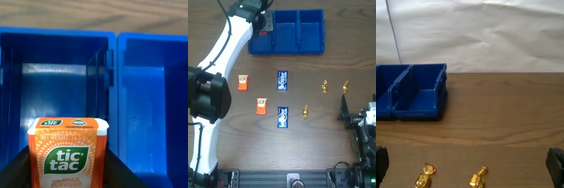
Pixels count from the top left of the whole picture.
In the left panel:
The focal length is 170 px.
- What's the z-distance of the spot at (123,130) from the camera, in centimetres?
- From the viewpoint of this photo, the spot at (123,130) is 13.5 centimetres away.
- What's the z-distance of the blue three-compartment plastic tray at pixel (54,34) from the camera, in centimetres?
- From the viewpoint of this photo, the blue three-compartment plastic tray at pixel (54,34) is 13.0 centimetres away.
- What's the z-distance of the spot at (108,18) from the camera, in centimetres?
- From the viewpoint of this photo, the spot at (108,18) is 22.9 centimetres away.
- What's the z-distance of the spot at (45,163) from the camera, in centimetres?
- From the viewpoint of this photo, the spot at (45,163) is 7.5 centimetres away.
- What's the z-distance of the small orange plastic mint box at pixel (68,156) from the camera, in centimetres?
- From the viewpoint of this photo, the small orange plastic mint box at pixel (68,156) is 7.5 centimetres away.
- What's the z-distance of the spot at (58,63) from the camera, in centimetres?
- From the viewpoint of this photo, the spot at (58,63) is 20.4 centimetres away.
